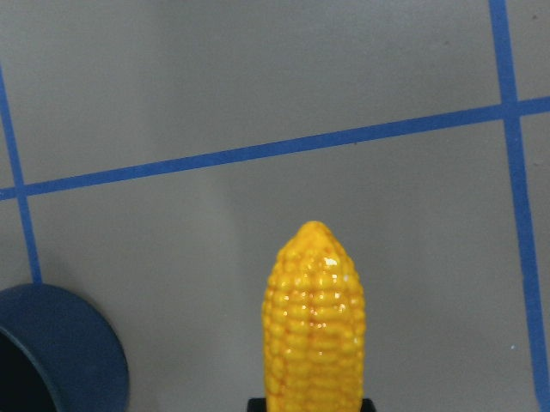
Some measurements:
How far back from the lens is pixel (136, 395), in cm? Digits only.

34.8

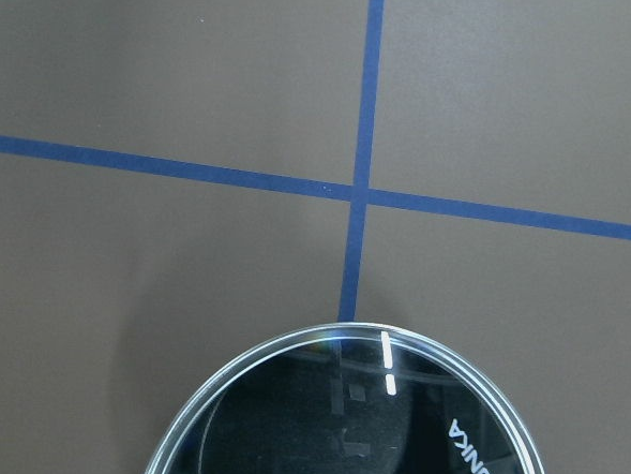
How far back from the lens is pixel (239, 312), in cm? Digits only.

29.7

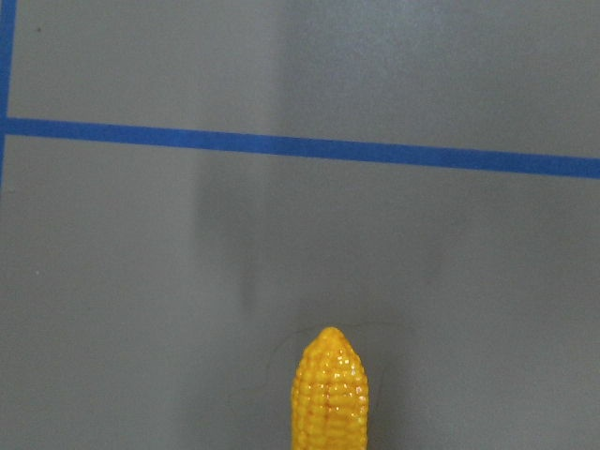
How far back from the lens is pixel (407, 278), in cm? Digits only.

22.7

